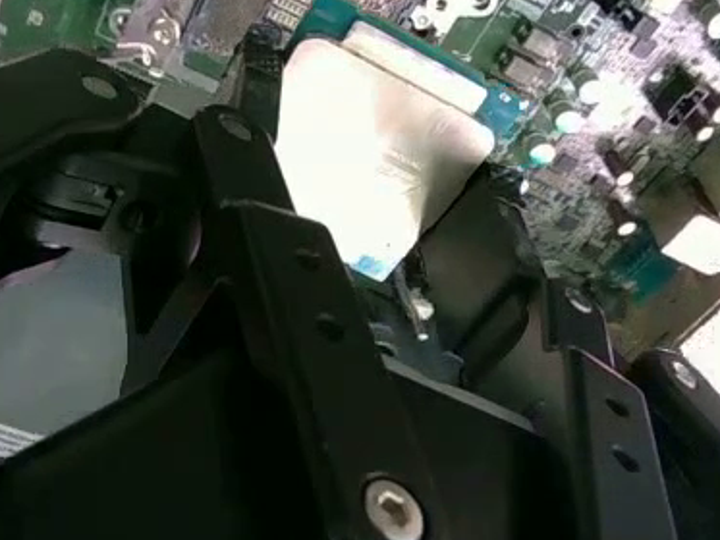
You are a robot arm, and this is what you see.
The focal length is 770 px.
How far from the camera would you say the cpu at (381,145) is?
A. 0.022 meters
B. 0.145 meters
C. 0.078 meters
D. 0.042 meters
B.
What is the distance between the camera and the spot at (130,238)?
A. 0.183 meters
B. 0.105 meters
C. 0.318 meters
B.
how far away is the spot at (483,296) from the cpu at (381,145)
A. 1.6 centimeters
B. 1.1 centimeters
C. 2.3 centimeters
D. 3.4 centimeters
D.
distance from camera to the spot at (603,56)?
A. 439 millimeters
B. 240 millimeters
B.
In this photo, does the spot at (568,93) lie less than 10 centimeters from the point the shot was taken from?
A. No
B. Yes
A.
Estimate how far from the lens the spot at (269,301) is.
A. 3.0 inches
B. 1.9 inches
A.
